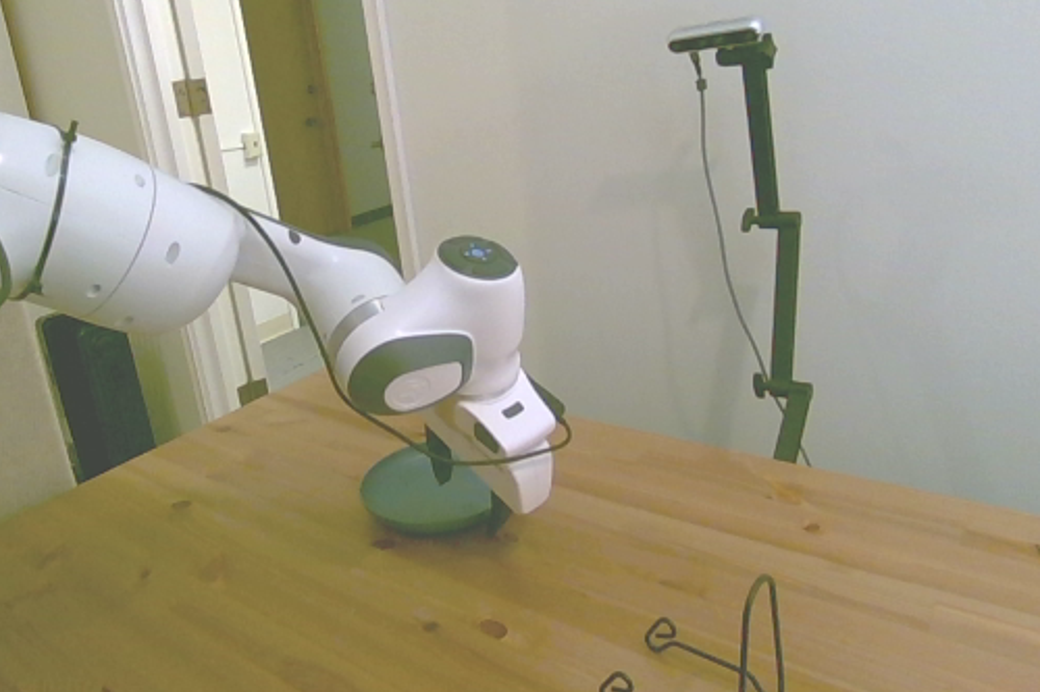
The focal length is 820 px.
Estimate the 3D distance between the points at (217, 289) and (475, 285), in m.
0.21
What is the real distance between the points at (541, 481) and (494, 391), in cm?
10.0
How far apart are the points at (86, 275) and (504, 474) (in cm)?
43.6
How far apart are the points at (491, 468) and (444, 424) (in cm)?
7.5
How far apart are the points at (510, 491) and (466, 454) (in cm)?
6.6
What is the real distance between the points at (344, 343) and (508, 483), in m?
0.22
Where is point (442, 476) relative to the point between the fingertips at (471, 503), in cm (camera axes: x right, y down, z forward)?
-3.2, -2.7, 1.3
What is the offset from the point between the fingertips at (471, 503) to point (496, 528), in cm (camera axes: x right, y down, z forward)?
2.5, 1.4, -4.4
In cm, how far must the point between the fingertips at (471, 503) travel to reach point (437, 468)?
5.3
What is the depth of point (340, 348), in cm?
67.2
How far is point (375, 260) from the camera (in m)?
0.73
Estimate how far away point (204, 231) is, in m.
0.52
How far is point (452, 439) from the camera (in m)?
0.83
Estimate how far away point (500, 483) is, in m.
0.78
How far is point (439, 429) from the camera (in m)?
0.84
